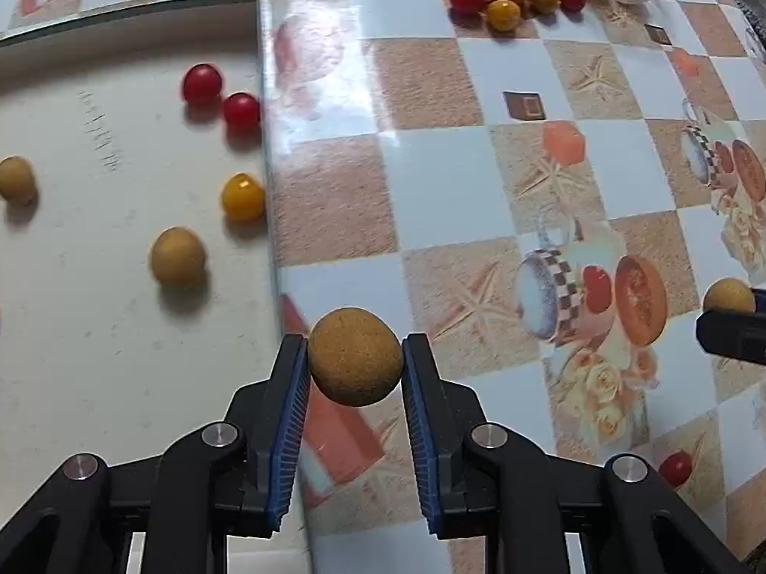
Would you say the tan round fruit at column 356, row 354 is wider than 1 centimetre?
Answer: Yes
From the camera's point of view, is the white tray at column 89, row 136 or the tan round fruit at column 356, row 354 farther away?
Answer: The white tray, I'd say.
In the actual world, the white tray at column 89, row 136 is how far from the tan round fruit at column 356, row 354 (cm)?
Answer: Estimated: 20.7 centimetres.
